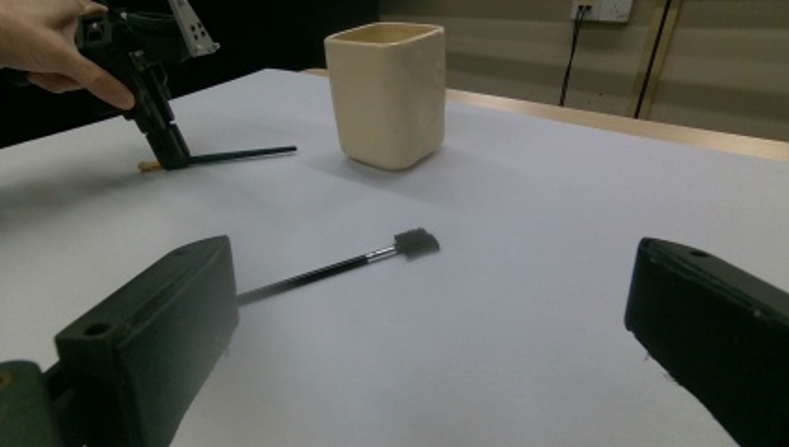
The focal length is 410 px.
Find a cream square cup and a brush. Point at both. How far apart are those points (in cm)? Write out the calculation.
Cream square cup: pixel (384, 56), depth ≈ 30.3 cm
Brush: pixel (415, 243), depth ≈ 27.8 cm
Difference in the image plane ≈ 14.0 cm
Depth difference = 30.3 − 27.8 = 2.5 cm
Straight-line distance = √(difference in the image plane² + depth difference²) = √(14.0² + 2.5²) = 14.2 cm
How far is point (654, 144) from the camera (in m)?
0.378
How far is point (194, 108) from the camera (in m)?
0.559
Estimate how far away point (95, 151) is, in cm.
45.8
